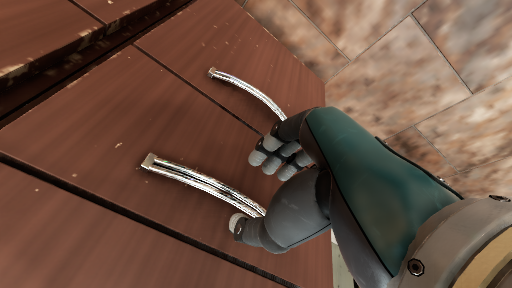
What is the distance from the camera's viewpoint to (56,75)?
8.24 inches

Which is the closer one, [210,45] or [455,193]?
[455,193]

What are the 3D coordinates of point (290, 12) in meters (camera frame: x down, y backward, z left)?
(-0.322, -0.534, -0.084)

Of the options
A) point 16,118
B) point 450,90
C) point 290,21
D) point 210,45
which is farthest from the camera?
point 450,90

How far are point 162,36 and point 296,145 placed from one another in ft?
0.798

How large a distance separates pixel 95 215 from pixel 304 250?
0.220 meters

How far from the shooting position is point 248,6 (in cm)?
54.3

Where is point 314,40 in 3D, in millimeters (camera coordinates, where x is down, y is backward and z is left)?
(-270, -568, -152)

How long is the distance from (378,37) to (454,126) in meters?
0.388

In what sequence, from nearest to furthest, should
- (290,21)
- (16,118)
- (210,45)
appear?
(16,118), (210,45), (290,21)

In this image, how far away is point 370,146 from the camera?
0.306 feet

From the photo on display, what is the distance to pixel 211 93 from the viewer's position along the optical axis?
301 mm

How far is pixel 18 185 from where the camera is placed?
14.4 centimetres

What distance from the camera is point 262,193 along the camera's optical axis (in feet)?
0.883

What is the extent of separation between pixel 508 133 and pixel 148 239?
96.0cm

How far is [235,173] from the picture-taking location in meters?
0.259

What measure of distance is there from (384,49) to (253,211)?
0.559m

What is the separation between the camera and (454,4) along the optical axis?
0.464 m

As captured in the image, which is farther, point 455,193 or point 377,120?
point 377,120

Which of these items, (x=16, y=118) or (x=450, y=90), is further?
(x=450, y=90)

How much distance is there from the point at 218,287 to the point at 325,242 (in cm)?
16.6

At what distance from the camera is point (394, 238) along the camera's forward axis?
63mm

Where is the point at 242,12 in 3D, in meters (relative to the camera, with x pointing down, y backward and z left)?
(-0.300, -0.497, 0.031)
